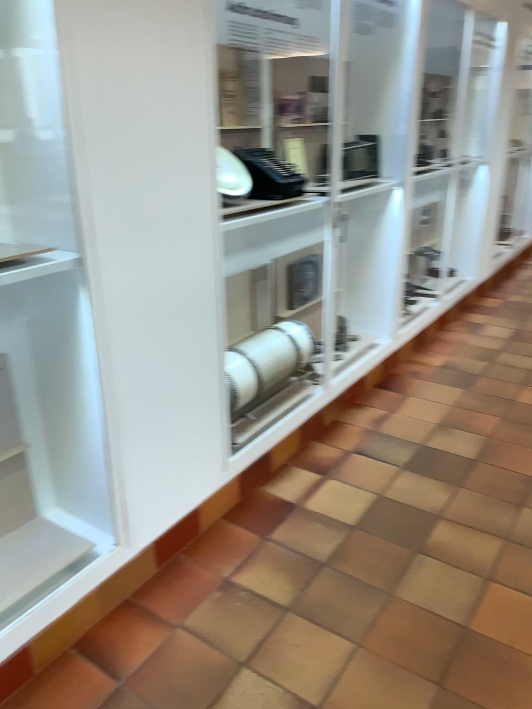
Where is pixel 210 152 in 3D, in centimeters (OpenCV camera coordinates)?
(-18, -63, 190)

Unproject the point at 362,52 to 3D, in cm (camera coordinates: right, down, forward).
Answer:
(53, -159, 319)

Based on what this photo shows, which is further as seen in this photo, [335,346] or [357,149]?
[335,346]

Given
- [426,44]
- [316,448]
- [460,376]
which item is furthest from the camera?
[460,376]

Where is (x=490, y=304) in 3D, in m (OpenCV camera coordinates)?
(1.89, -0.35, 4.94)

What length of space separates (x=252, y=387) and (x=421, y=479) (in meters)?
0.85

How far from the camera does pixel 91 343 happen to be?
1.75m

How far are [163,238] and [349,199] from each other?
181 cm

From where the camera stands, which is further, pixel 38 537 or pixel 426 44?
pixel 426 44

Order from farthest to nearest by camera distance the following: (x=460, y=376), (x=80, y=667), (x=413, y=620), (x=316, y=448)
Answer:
1. (x=460, y=376)
2. (x=316, y=448)
3. (x=413, y=620)
4. (x=80, y=667)

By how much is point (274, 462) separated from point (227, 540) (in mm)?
564

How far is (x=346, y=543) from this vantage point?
87.0 inches

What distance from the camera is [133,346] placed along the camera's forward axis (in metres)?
1.82

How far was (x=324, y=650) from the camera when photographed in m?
1.76

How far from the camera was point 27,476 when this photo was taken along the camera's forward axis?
2023 mm

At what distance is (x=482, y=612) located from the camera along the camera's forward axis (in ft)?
6.19

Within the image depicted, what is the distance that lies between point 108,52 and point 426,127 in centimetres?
225

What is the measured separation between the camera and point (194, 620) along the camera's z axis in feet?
6.14

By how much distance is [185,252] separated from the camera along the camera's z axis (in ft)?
6.51

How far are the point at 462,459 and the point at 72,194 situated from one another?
2.06 meters

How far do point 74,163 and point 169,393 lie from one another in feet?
2.61

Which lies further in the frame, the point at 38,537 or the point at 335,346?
the point at 335,346

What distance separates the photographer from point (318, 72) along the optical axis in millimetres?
3295
